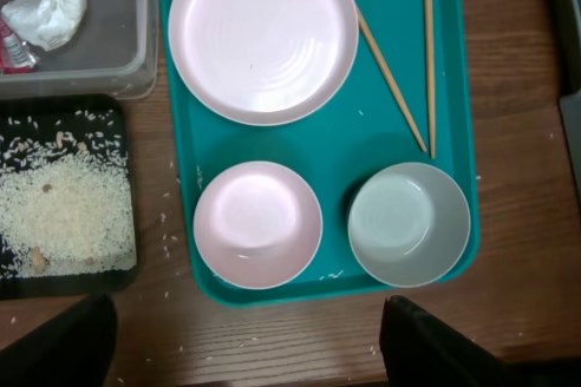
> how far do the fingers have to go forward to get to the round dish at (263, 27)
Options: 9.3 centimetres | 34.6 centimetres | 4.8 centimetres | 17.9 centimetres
34.6 centimetres
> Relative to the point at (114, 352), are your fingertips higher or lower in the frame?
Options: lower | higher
higher
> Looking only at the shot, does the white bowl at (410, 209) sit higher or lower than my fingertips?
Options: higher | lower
higher
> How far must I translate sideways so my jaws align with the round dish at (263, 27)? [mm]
14 millimetres to the right
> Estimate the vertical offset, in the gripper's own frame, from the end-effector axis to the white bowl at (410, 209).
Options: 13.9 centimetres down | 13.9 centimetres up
13.9 centimetres down
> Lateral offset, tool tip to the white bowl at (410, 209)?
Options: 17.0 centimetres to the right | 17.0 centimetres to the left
17.0 centimetres to the right
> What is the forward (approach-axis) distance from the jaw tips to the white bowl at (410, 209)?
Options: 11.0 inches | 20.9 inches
11.0 inches
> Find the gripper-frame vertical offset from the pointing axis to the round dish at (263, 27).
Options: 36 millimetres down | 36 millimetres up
36 millimetres up
